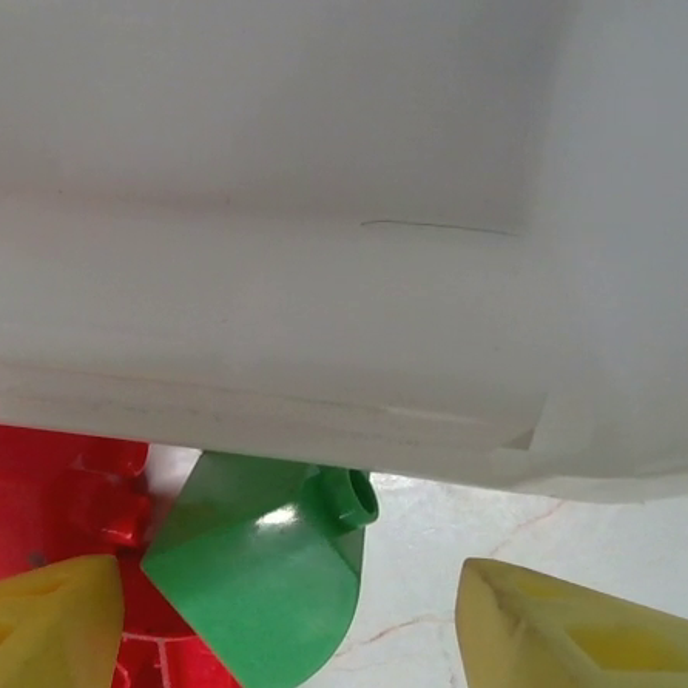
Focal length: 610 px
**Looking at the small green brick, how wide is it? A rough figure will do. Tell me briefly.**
I'd estimate 32 mm.

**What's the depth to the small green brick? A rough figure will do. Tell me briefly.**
About 86 mm.

